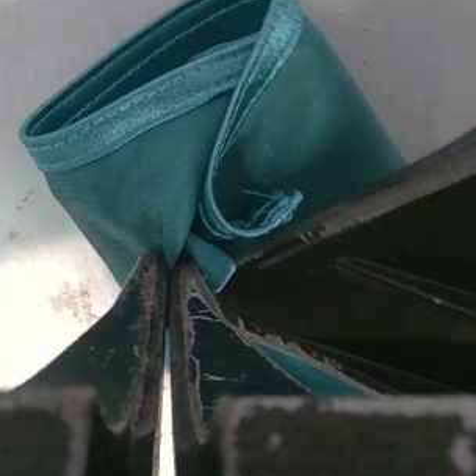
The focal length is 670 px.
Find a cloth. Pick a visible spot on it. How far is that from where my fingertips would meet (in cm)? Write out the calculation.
Where the fingertips would meet: at (171, 277), depth: about 14.9 cm
Cloth: at (210, 138), depth: about 14.4 cm
Forward = object depth - fingertip depth = 14.4 - 14.9 = -0.5 cm
Right of the fingertips: about 0.8 cm
Down from the fingertips: about -3.0 cm
Total distance = sqrt(forward^2 + right^2 + down^2) = sqrt((-0.5)^2 + 0.8^2 + (-3.0)^2) = 3.1 cm
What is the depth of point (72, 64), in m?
0.159
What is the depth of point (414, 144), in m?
0.187
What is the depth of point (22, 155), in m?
0.161
